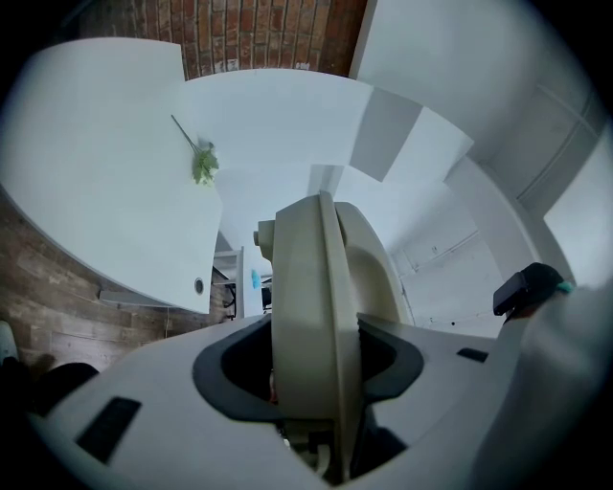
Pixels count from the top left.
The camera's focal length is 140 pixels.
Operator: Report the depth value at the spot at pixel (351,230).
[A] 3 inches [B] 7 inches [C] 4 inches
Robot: C
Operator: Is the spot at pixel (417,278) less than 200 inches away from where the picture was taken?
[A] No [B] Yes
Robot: B
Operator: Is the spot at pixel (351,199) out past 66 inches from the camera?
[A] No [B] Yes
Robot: A
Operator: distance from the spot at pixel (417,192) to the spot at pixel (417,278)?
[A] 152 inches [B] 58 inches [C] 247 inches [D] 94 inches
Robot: B
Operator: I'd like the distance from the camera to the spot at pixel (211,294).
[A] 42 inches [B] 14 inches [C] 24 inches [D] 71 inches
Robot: D
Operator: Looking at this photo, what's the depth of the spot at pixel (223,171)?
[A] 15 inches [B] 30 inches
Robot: B
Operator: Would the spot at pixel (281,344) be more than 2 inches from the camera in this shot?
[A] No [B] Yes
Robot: B
